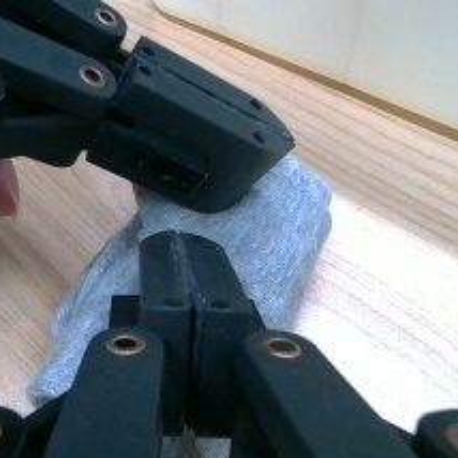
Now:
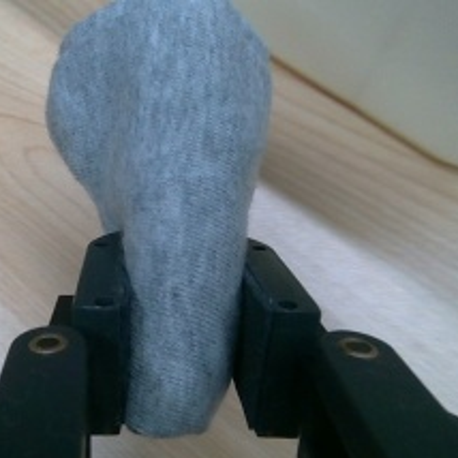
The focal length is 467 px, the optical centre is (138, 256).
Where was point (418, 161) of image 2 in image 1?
out of view
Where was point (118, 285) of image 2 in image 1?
on the gripper
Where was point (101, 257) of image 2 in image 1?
on the gripper
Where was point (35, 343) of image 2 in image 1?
on the gripper
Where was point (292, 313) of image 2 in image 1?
on the gripper
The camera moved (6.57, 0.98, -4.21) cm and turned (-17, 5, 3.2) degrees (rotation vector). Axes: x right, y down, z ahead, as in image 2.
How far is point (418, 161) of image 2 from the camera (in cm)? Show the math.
Match in image 1: out of view, so can't triangulate
Depth by eye ≈ 15.7 cm
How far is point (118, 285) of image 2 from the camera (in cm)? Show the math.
Match in image 1: it moves with the camera, so can't triangulate
Depth by eye ≈ 8.0 cm
